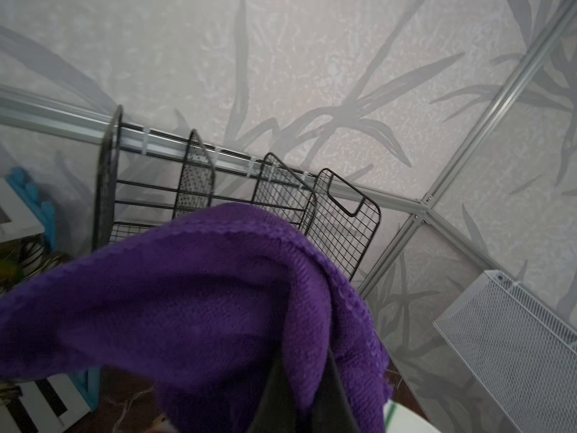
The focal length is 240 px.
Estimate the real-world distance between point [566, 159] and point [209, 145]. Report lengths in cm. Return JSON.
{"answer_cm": 72.6}

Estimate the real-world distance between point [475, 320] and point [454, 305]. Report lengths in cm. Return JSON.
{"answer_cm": 6.4}

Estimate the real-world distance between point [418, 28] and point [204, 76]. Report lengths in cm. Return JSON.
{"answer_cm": 38.1}

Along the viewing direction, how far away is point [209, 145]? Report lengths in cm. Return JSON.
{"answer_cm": 37.4}

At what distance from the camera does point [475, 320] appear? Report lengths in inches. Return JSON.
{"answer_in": 22.6}

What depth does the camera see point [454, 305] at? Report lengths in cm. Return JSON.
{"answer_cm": 57.9}

